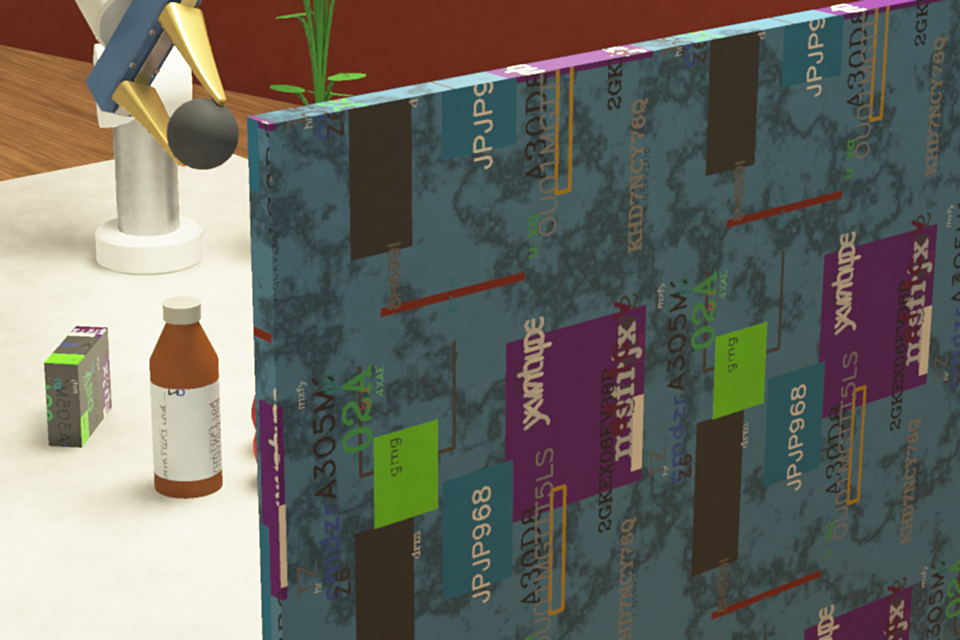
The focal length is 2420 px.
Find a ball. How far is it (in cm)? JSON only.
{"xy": [202, 134], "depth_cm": 187.8}
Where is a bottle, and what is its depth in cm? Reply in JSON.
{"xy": [185, 404], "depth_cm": 185.9}
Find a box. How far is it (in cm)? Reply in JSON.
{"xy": [78, 386], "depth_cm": 196.4}
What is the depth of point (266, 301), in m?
1.27
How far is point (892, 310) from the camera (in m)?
1.59
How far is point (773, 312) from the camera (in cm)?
151.8
